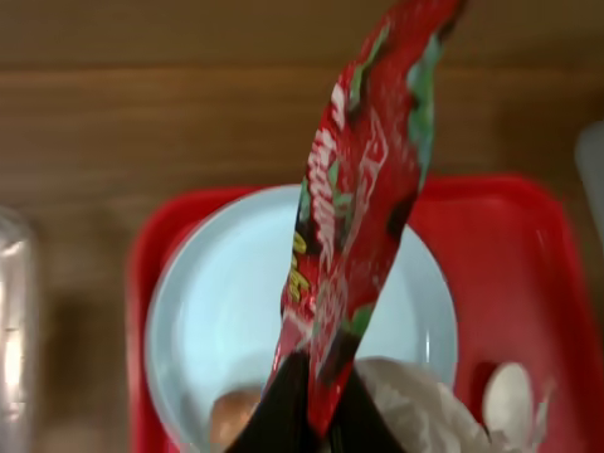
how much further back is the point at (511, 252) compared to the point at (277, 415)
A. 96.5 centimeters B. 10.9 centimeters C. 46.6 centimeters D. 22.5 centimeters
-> D
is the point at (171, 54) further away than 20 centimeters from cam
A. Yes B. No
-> A
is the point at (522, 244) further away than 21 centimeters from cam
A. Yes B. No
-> A
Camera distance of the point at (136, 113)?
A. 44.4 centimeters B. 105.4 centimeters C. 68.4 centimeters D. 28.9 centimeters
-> D
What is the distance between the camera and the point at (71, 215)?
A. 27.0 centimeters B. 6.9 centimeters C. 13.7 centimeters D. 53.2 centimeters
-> A
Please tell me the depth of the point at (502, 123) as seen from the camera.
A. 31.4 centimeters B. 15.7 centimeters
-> A
